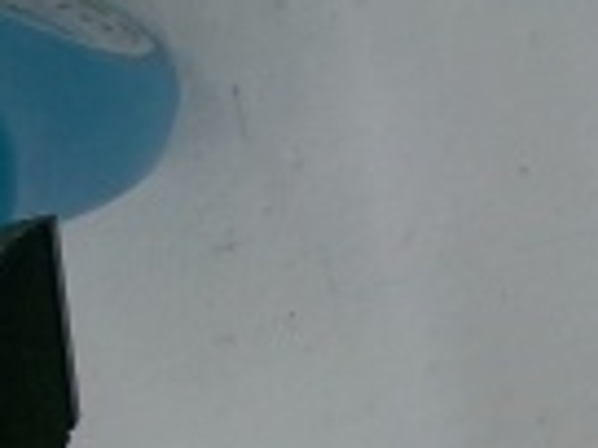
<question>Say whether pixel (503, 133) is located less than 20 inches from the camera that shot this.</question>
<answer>yes</answer>
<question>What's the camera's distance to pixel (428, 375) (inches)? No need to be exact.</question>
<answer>11 inches from the camera.</answer>
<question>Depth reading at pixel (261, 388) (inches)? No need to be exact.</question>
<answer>Maybe 11 inches.</answer>
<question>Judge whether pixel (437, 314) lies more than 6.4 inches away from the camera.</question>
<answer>yes</answer>
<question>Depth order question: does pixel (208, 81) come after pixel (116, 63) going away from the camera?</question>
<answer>yes</answer>
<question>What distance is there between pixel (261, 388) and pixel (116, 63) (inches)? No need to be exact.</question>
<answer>Estimated: 5 inches.</answer>
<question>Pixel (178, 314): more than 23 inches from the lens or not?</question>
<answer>no</answer>
